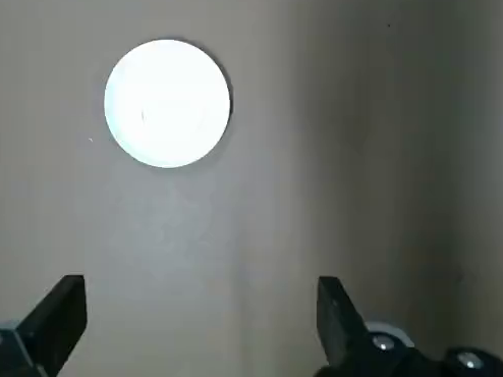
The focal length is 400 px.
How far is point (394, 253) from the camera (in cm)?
60.3
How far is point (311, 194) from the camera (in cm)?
59.9
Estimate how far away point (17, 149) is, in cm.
61.3
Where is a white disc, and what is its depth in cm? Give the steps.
Pixel: (167, 93)
Edge pixels: (166, 40), (166, 167)
Span in pixels = 167 - 40 = 127 px
Actual span ≈ 18.6 cm
Distance = focal length · actual span / span in pixels = 400 · 18.6 / 127 = 58.6 cm
